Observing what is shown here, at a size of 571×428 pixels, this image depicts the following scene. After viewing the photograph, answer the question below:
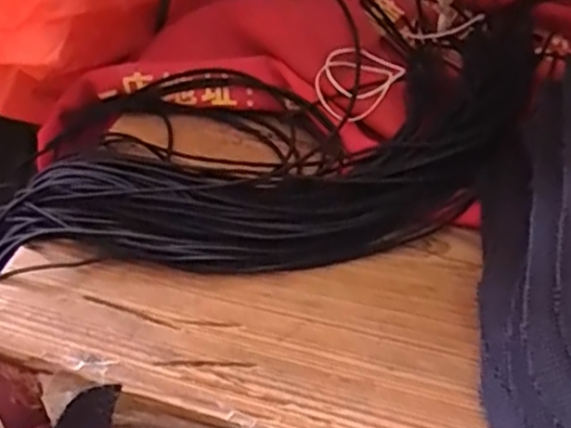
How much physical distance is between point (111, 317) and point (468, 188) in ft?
0.727

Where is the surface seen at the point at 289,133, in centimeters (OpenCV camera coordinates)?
(0.2, -5.1, 42.9)

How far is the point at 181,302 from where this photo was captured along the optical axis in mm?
364

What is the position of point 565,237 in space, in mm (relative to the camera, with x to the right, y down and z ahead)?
(131, 11, 318)

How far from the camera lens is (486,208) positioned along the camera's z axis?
0.408 metres

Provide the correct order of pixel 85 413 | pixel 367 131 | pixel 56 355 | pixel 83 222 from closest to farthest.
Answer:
pixel 85 413, pixel 56 355, pixel 83 222, pixel 367 131

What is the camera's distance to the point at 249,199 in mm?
392

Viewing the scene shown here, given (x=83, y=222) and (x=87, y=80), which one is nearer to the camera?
(x=83, y=222)

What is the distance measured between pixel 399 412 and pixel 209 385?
0.315 feet

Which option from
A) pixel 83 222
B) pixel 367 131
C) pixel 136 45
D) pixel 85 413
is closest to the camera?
pixel 85 413

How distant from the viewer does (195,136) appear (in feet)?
1.460

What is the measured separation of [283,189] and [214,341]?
100 millimetres

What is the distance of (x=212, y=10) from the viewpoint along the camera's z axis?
0.467 meters

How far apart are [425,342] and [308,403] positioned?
0.073 m

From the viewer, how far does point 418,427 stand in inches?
12.99

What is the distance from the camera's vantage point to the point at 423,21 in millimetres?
515

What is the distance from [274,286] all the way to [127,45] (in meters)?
0.217

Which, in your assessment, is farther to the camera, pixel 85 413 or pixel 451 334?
pixel 451 334

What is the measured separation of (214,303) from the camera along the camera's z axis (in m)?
0.366

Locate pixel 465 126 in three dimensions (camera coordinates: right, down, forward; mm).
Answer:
(113, -55, 429)

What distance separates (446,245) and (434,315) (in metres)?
0.050

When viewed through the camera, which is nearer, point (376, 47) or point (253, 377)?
point (253, 377)

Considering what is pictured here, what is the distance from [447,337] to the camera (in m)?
0.362
